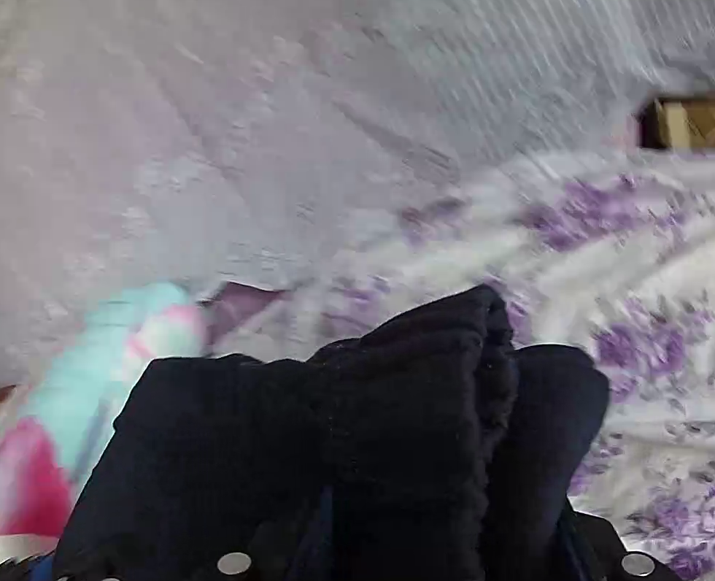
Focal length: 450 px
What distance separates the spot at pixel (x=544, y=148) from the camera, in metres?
Depth: 0.253 m.

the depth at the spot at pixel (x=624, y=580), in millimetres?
Approximately 57 mm.

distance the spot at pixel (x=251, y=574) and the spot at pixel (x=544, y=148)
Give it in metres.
0.269 m or so.

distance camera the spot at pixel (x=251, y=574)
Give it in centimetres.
7.1 cm.

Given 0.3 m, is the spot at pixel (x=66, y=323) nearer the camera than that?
no

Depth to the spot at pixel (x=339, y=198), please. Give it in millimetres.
Its depth is about 362 mm.

